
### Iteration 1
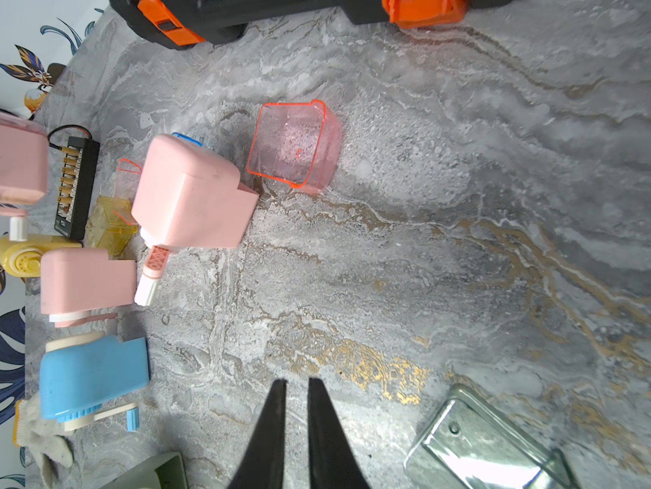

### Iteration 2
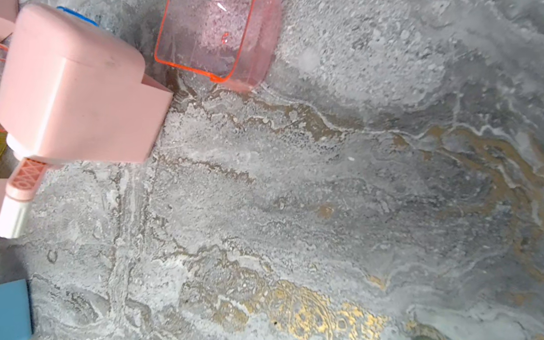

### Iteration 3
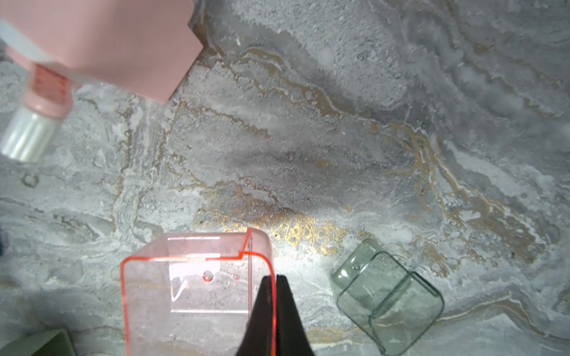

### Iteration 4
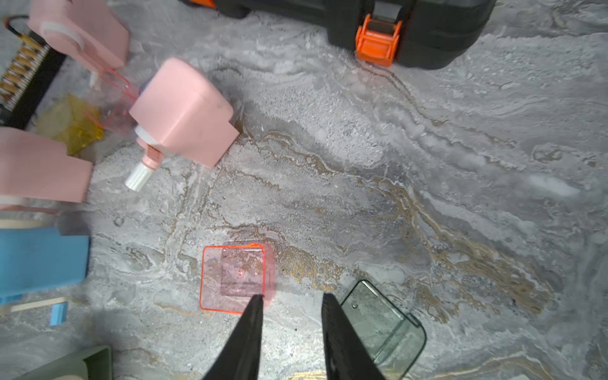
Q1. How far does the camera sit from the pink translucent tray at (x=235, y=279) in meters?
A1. Somewhere near 0.214 m.

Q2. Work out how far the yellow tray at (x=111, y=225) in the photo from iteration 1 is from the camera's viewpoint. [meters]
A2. Depth: 0.298 m.

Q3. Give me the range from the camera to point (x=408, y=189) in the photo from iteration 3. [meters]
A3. The camera is 0.157 m from point (x=408, y=189) in the photo from iteration 3.

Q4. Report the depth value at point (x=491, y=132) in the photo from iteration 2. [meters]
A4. The depth is 0.145 m.

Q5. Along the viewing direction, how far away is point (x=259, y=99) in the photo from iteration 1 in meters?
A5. It's 0.243 m away.

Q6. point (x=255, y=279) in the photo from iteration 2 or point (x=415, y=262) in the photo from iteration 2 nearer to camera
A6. point (x=415, y=262) in the photo from iteration 2

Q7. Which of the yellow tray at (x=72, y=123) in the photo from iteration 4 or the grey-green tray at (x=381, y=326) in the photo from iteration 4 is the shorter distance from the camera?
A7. Closer: the grey-green tray

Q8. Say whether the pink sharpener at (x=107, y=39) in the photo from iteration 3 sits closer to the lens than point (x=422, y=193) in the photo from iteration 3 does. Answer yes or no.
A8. yes

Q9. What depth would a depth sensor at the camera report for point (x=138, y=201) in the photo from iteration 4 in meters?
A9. Depth: 0.255 m.

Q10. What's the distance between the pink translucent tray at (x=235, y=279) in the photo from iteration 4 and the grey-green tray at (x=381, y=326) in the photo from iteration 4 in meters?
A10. Roughly 0.140 m in a straight line.

